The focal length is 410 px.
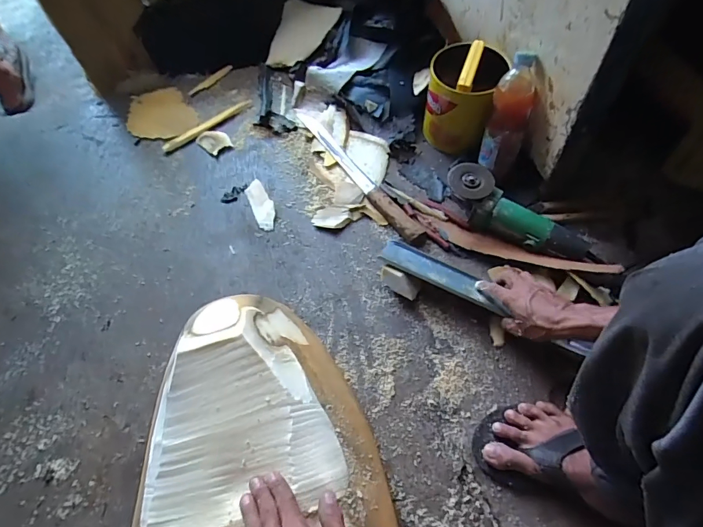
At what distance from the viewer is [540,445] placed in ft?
1.829

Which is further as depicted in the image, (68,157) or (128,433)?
(68,157)

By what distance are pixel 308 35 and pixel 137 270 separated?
29.31 inches

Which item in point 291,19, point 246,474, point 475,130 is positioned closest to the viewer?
point 246,474

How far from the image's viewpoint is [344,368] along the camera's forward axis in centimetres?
65.8

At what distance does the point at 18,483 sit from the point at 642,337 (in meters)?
0.804

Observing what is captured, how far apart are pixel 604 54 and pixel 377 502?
0.649 m

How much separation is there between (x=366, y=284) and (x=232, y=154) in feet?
1.453

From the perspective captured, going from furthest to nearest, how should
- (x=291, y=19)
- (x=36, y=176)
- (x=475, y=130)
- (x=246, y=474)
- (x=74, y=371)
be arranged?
(x=291, y=19) → (x=36, y=176) → (x=475, y=130) → (x=74, y=371) → (x=246, y=474)

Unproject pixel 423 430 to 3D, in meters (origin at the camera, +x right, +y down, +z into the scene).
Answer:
(0.107, 0.249, 0.611)

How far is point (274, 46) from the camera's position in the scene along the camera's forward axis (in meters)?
1.067

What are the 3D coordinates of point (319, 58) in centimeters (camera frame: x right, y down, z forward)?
(-8.3, -52.9, 105.6)

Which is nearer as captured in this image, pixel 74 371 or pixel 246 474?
pixel 246 474

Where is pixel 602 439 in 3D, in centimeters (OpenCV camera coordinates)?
(25.1, 17.6, 40.9)

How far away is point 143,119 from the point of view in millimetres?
961

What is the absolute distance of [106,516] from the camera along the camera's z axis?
57.4 cm

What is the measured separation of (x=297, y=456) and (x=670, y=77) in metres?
0.796

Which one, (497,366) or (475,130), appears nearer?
(497,366)

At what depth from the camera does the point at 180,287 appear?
749mm

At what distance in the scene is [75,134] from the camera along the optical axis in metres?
0.957

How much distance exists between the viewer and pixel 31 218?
84.9 centimetres

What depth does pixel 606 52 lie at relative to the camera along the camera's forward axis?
0.549m

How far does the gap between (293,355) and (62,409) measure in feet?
1.335
